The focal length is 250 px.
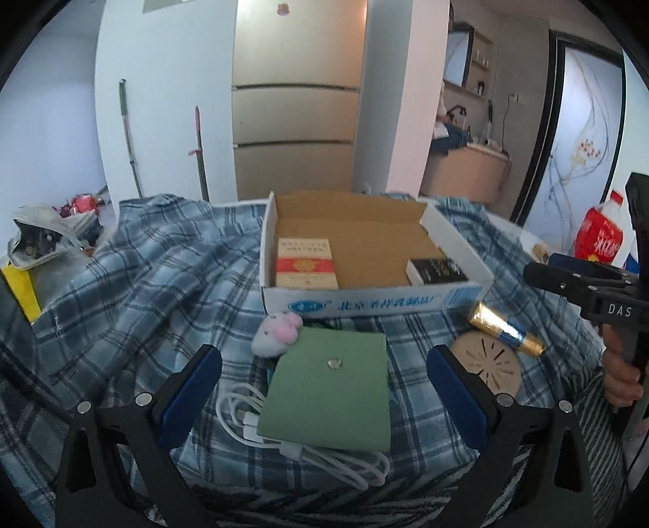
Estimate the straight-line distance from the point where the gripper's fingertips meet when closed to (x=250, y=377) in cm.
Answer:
7.9

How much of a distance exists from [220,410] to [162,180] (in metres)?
1.610

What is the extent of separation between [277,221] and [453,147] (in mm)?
1308

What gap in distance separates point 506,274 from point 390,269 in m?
0.183

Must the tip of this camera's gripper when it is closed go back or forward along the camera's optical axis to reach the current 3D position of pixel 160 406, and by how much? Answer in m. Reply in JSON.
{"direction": "back", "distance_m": 0.073}

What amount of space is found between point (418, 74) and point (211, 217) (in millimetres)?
1226

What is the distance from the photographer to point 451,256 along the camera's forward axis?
0.307 meters

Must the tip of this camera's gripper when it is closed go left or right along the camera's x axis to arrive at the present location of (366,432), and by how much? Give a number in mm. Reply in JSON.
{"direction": "right", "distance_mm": 22}

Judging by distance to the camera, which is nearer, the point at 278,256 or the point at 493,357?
the point at 493,357

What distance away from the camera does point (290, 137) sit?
2.987 ft

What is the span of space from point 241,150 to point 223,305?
2.892 feet

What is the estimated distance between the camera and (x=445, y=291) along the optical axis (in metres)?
0.221

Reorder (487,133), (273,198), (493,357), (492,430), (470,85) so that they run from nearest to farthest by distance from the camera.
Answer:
1. (492,430)
2. (493,357)
3. (273,198)
4. (470,85)
5. (487,133)

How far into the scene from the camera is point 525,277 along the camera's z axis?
0.487 feet

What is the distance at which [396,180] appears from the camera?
1275mm

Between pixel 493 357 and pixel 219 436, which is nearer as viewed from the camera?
pixel 219 436

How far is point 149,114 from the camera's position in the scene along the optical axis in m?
0.951

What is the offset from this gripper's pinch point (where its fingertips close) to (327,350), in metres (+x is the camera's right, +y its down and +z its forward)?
(0.002, 0.018, 0.035)

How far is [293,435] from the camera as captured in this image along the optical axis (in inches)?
4.28

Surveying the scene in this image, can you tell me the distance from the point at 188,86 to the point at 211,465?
5.232 feet

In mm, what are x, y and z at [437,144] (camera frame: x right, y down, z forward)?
(645, -735, 1176)

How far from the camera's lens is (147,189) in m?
1.244

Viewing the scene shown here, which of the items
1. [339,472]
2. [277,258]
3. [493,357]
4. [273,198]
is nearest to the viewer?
[339,472]

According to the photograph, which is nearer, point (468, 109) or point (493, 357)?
point (493, 357)

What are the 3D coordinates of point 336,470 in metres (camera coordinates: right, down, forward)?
(0.007, 0.117, 0.115)

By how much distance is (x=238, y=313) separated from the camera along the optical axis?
223mm

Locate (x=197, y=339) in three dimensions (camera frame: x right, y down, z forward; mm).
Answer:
(-110, 57, 191)
